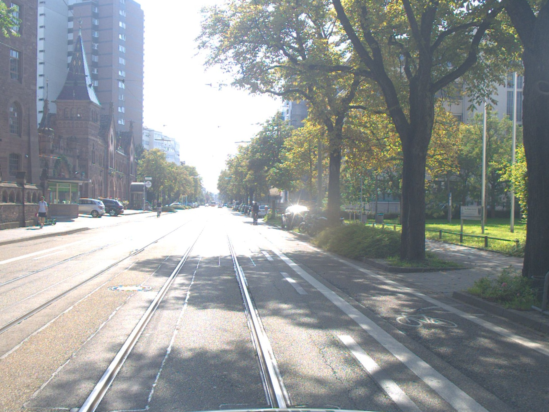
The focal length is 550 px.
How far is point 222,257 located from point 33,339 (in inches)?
410

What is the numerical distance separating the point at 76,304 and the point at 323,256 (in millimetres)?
10348

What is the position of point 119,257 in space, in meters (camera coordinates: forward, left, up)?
(15.82, 4.46, -1.41)

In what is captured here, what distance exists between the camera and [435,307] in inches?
353

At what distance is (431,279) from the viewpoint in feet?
42.3

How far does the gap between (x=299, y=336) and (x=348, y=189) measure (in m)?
50.4

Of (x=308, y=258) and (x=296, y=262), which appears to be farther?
(x=308, y=258)

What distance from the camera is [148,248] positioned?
1954cm

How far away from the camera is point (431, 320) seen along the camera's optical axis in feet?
25.6

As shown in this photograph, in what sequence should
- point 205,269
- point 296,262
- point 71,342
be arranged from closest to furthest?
point 71,342 < point 205,269 < point 296,262

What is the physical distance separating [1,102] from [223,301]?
1493 inches

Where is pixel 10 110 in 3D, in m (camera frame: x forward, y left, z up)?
(40.95, 19.78, 6.78)

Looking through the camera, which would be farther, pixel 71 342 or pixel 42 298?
pixel 42 298

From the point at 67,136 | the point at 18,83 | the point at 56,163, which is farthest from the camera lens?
the point at 67,136

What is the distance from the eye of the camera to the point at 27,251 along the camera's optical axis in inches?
704

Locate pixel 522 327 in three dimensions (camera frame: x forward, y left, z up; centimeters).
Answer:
(787, -348, -162)

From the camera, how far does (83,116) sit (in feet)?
202

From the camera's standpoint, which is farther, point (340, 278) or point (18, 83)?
point (18, 83)

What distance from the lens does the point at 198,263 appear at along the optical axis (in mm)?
14826

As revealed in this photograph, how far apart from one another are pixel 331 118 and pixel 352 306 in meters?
19.3

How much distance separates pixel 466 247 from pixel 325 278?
11.1 m

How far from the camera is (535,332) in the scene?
759 centimetres

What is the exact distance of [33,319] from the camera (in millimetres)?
7145
